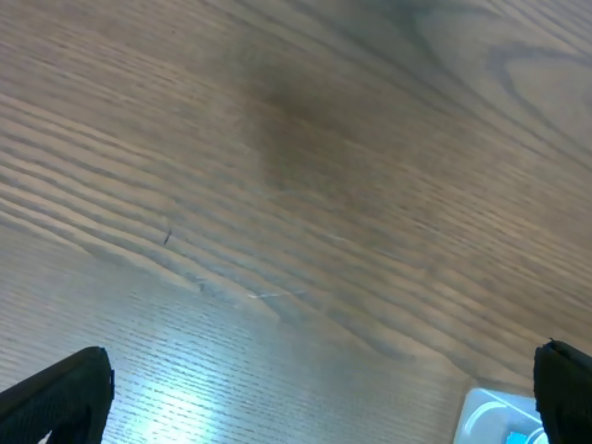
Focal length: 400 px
Query: Give me the depth of point (x=184, y=110).
[A] 5.3 inches
[B] 11.6 inches
Result: B
Query: Are the camera and point (x=153, y=114) separated by more than 30 inches?
[A] Yes
[B] No
Result: B
Query: distance from point (x=259, y=313) to point (x=439, y=424)?
[A] 4.5 inches
[B] 6.4 inches
Result: B
Query: Estimate the distance from the camera to point (x=259, y=313).
[A] 16.3 inches
[B] 11.4 inches
[C] 8.0 inches
Result: B
